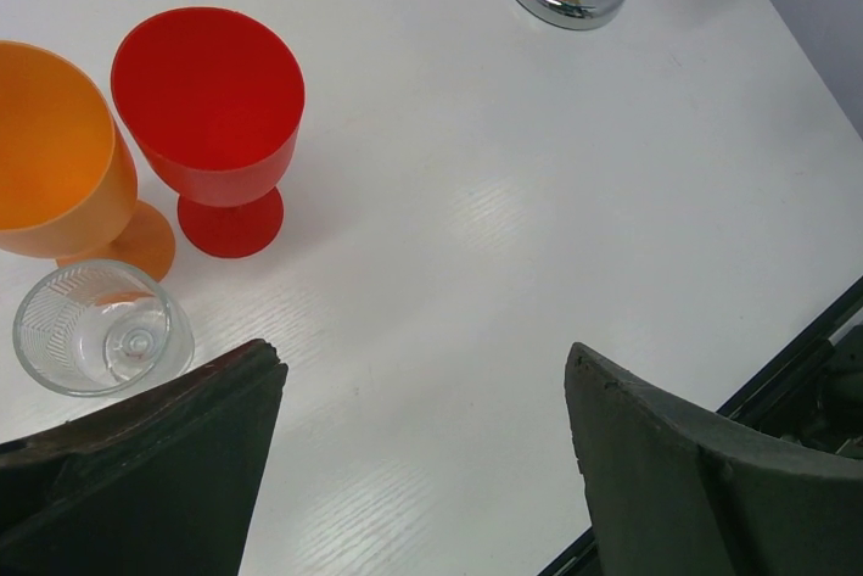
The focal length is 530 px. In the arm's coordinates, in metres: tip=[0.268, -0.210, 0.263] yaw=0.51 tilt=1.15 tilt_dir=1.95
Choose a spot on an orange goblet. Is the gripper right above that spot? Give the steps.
Orange goblet: pixel (22, 158)
Going straight down, the gripper lands at: (336, 393)
Error right in the image ≈ -0.162 m
Error up in the image ≈ 0.095 m
Image right, in the arm's axes = (cos(yaw), sin(yaw)) = (cos(0.51), sin(0.51)) = (0.873, 0.488)
Image up, in the arm's axes = (-sin(yaw), cos(yaw)) = (-0.488, 0.873)
Move = error right · image right + error up · image up = -0.162 · (0.873, 0.488) + 0.095 · (-0.488, 0.873) = (-0.188, 0.004) m
Target = tip + move = (0.268, -0.210) + (-0.188, 0.004) = (0.080, -0.206) m
Length of the move = √((-0.188)² + 0.004²) = 0.188 m
Lined up (within 0.02 m)? 0.188 ≥ 0.02, so no
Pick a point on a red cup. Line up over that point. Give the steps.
Red cup: pixel (205, 71)
Going straight down, the gripper lands at: (336, 393)
Error right in the image ≈ -0.086 m
Error up in the image ≈ 0.145 m
Image right, in the arm's axes = (cos(yaw), sin(yaw)) = (cos(0.51), sin(0.51)) = (0.873, 0.488)
Image up, in the arm's axes = (-sin(yaw), cos(yaw)) = (-0.488, 0.873)
Move = error right · image right + error up · image up = -0.086 · (0.873, 0.488) + 0.145 · (-0.488, 0.873) = (-0.146, 0.085) m
Target = tip + move = (0.268, -0.210) + (-0.146, 0.085) = (0.122, -0.125) m
Length of the move = √((-0.146)² + 0.085²) = 0.169 m
Lined up before the move (within 0.02 m)? 0.169 ≥ 0.02, so no
